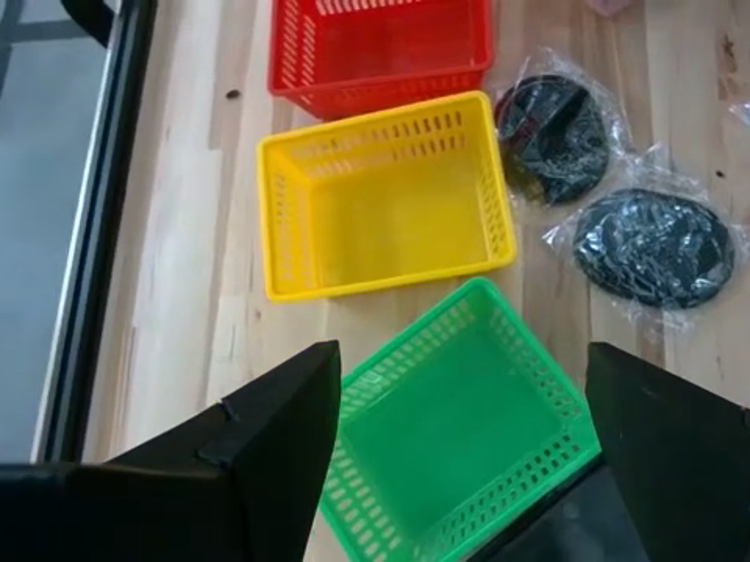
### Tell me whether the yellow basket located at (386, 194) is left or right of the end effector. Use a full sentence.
To center on the yellow basket located at (386, 194), the arm must translate left.

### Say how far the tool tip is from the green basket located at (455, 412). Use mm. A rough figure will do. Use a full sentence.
The Euclidean distance from the gripper fingertips to the green basket located at (455, 412) is 227 mm.

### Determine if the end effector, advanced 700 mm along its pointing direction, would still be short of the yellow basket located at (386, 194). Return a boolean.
False

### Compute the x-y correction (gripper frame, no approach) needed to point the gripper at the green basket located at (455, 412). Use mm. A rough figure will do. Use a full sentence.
The alignment correction needed for the green basket located at (455, 412) in the tool frame is 13 mm right and 133 mm down.

